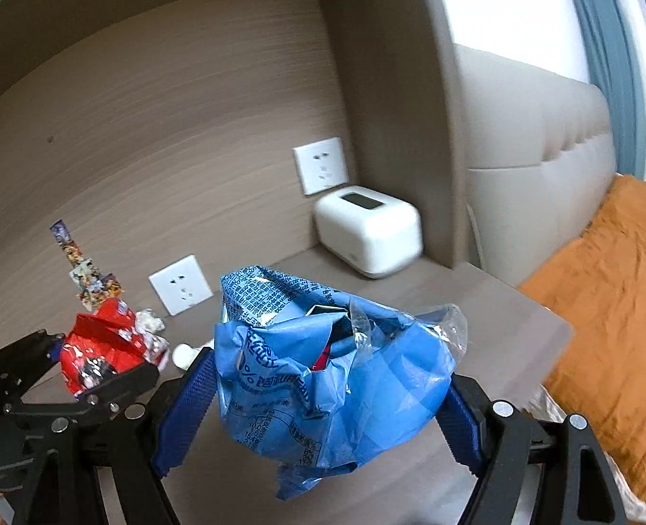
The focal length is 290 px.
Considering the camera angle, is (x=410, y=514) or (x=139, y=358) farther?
(x=410, y=514)

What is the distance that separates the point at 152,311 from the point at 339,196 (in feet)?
1.237

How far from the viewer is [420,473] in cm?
19.2

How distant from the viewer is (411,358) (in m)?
0.079

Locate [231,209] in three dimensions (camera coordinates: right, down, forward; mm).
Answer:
(-145, -86, 448)

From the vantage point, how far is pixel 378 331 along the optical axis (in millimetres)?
89

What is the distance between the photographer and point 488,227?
0.535m

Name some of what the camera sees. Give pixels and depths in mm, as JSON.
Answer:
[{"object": "blue wrapper", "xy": [319, 373], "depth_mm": 77}]

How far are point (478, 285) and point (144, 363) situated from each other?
395mm

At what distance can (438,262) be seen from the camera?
42.6 cm

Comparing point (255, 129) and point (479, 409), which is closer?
point (479, 409)

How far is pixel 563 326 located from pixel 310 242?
0.440 meters

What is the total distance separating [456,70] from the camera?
0.867ft

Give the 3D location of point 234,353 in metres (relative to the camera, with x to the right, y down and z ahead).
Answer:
(-0.030, 0.030, 0.093)

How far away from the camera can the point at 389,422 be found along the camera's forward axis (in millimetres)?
72

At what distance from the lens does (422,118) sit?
12.96 inches

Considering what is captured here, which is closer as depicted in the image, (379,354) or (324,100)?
(379,354)

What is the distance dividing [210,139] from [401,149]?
28.0 centimetres
